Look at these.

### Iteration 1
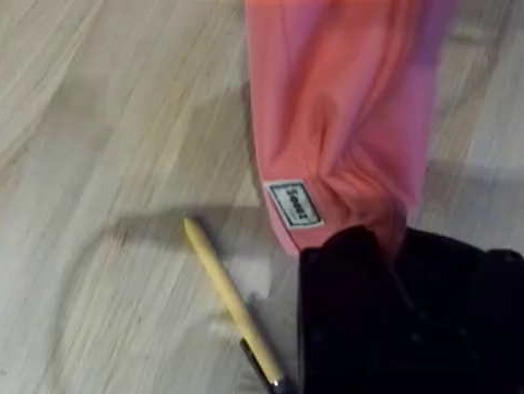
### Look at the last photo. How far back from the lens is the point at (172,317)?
25.2 centimeters.


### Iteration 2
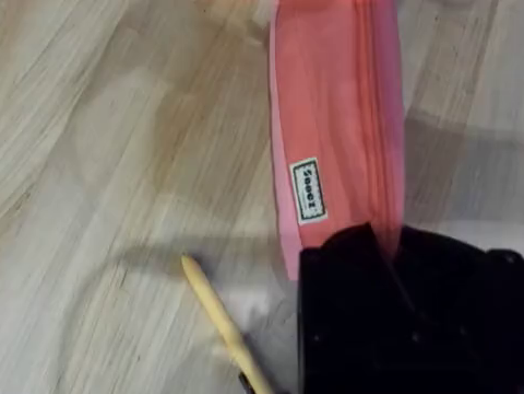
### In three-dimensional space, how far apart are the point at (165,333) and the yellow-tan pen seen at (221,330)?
3.8 centimeters.


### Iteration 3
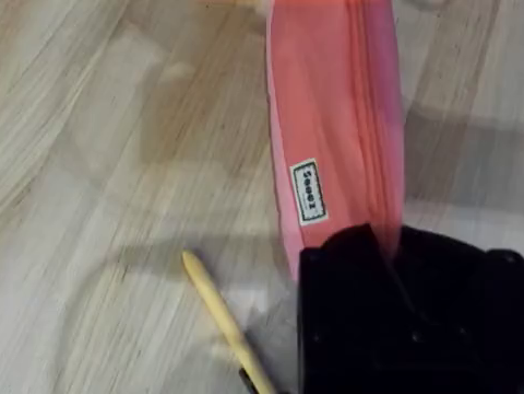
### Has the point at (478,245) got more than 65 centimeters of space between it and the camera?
Nope.

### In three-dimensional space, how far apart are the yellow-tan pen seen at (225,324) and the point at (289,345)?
4.4 centimeters.

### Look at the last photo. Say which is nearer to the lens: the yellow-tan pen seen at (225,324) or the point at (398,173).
The point at (398,173).


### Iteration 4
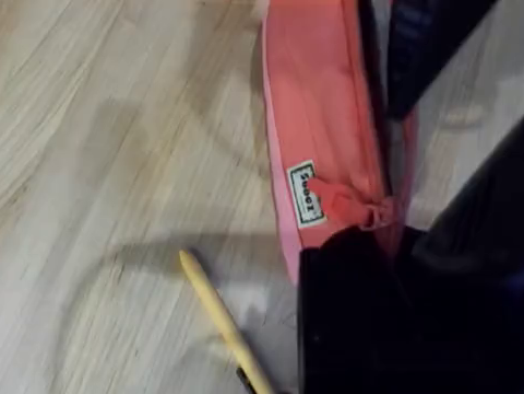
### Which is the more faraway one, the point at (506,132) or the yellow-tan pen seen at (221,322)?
The point at (506,132).

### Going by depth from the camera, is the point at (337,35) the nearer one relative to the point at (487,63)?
Yep.

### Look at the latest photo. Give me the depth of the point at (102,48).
30.1 centimeters.


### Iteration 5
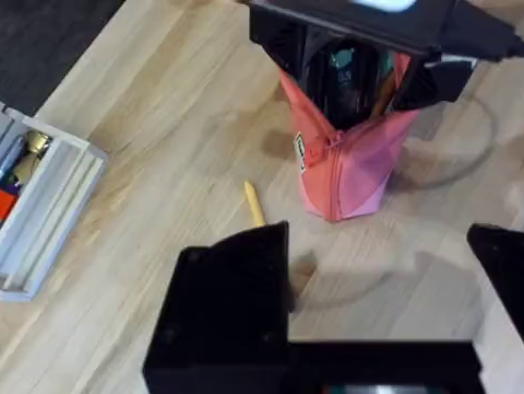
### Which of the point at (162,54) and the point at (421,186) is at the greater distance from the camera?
The point at (162,54).

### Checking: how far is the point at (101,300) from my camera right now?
44.1 centimeters.

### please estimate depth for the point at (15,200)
45.8 centimeters.

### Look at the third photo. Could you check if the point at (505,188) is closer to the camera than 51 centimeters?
Yep.

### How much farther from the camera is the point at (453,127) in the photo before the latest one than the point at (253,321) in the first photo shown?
4.3 centimeters.

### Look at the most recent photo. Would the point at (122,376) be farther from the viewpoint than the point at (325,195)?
Yep.

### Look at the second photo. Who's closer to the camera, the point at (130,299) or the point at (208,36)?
The point at (130,299).

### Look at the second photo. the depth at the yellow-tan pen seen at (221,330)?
25.2 centimeters.

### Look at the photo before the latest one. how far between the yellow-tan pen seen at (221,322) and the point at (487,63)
27.7 centimeters.

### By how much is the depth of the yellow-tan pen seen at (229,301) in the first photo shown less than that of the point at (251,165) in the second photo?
3.8 centimeters.

